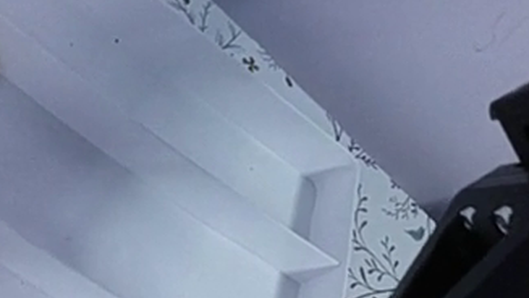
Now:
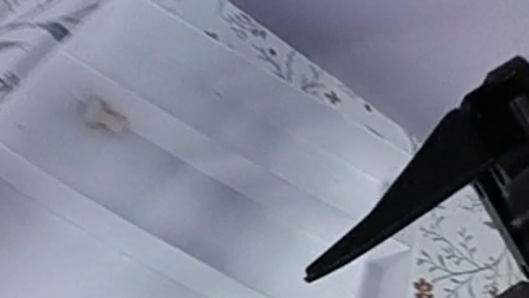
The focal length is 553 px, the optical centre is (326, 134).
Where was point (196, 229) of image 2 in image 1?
[71, 217]
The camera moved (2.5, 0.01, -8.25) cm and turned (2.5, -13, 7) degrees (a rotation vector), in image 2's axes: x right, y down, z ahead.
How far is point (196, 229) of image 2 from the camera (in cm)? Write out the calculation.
In image 1: (71, 217)
Lens distortion: too large to triangulate
Estimated depth ≈ 32.3 cm
